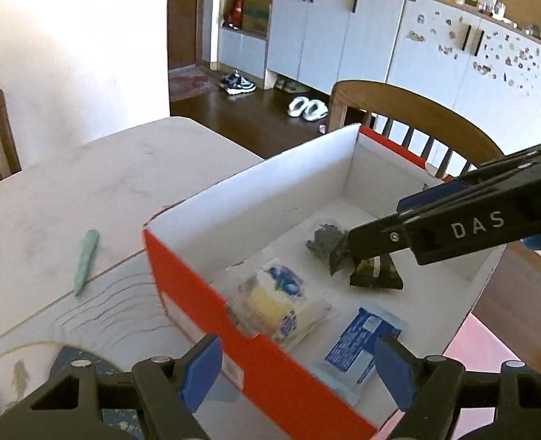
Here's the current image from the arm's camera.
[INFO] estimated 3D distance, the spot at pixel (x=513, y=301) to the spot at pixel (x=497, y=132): 0.80 m
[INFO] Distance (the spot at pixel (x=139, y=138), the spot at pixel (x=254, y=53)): 2.24 m
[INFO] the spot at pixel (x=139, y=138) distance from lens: 0.55 m
